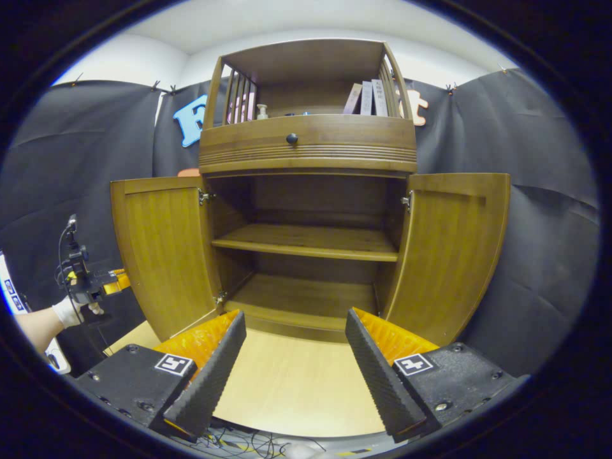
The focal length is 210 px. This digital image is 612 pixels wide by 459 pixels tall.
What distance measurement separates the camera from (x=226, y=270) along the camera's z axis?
707mm

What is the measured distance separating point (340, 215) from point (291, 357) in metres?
0.67

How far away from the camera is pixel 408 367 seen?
0.06 metres

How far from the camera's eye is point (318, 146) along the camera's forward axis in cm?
44.1

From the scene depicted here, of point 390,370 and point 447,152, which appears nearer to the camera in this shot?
point 390,370

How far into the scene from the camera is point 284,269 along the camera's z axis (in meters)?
0.97

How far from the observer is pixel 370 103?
583 mm

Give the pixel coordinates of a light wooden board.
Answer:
[293, 395]

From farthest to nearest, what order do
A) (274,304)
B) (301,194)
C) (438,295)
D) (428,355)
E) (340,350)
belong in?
1. (301,194)
2. (274,304)
3. (340,350)
4. (438,295)
5. (428,355)

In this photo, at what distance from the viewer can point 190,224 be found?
19.83 inches

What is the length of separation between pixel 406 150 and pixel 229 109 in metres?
0.63

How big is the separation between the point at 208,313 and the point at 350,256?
52.9 cm

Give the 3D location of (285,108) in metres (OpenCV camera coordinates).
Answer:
(-0.088, -0.654, 0.803)

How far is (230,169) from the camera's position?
49.1 cm

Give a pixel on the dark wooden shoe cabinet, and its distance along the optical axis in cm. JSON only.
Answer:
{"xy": [309, 146], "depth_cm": 44.6}

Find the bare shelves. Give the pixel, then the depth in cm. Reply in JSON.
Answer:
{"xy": [306, 242], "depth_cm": 61.9}

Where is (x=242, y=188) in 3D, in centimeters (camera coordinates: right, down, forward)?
(-25.8, -19.3, 79.1)

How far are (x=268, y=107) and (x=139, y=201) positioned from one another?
787mm

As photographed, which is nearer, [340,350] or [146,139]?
[340,350]

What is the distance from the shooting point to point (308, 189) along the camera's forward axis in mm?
887
